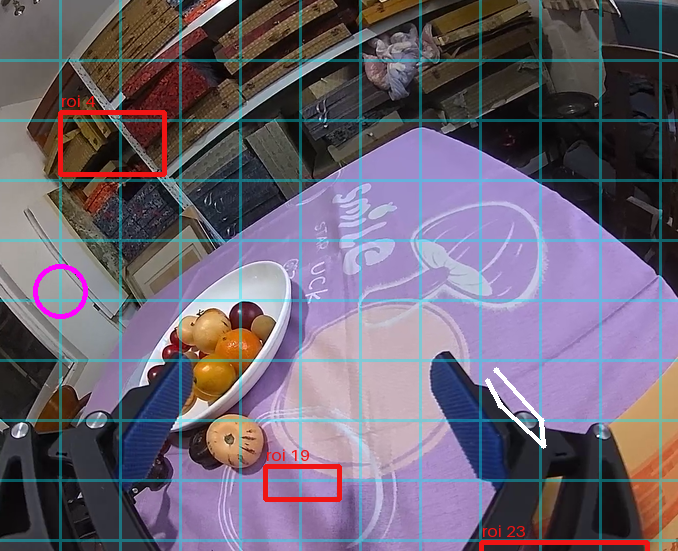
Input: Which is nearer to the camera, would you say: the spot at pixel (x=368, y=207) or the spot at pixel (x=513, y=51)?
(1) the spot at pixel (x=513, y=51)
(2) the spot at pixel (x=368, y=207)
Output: 2
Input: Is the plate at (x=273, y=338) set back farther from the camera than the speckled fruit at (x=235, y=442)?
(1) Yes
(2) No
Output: 1
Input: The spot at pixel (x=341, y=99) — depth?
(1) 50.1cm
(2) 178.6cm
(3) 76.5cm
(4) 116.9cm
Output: 4
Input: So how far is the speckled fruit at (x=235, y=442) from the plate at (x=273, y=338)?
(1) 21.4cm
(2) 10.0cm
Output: 2
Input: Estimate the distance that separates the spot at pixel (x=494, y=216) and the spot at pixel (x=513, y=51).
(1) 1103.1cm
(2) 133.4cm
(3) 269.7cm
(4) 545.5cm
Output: 2
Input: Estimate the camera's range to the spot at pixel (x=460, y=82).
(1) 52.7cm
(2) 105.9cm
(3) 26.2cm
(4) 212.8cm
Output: 2
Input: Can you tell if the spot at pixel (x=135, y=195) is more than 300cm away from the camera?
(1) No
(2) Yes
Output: 1
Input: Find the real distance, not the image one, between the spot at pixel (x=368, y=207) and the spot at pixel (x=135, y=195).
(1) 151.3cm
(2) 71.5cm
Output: 1
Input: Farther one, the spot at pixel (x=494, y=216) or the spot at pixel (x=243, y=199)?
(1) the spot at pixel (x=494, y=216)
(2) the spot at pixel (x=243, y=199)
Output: 2
